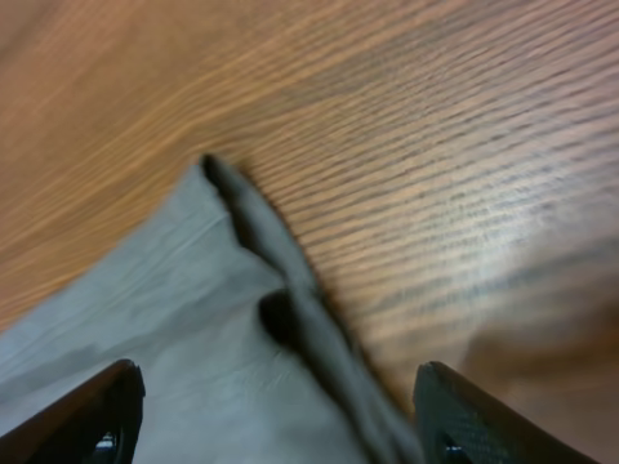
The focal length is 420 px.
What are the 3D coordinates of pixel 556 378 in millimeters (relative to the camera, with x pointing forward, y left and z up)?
(129, -73, -43)

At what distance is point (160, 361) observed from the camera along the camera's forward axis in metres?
0.20

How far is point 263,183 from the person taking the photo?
18.5 cm

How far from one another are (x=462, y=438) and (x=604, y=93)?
0.11 metres

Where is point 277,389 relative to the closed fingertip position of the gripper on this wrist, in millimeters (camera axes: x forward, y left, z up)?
(78, 6, -31)

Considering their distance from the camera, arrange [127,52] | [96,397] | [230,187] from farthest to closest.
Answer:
[127,52] > [230,187] > [96,397]

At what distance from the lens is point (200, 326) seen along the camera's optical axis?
195 millimetres

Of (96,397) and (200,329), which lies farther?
(200,329)

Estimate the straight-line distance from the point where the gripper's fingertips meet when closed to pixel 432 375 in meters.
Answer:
0.03

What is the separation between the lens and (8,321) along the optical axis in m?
0.28

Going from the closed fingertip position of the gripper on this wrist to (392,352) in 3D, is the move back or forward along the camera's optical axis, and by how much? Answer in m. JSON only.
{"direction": "forward", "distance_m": 0.057}

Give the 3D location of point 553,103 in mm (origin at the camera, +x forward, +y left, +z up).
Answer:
(135, -76, 40)

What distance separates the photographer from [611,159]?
0.13m

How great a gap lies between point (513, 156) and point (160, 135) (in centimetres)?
16.8

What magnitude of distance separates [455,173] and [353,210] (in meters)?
0.04

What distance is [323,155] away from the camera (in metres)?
0.17

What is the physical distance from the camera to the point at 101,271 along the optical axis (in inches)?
9.18

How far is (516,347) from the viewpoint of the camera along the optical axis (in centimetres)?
13.5

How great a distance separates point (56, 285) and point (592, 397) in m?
0.28

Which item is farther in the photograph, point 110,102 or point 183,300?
point 110,102

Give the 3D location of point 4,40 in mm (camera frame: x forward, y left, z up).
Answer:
(302, 236, 148)

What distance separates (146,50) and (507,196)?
0.20 meters

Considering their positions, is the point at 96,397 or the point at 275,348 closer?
the point at 96,397

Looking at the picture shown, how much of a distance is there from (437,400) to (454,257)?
0.07 meters

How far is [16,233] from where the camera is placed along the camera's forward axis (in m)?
0.28

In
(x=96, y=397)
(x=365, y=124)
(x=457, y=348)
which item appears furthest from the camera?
(x=365, y=124)

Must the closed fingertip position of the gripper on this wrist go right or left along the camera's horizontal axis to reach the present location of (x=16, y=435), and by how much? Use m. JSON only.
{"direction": "left", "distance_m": 0.035}
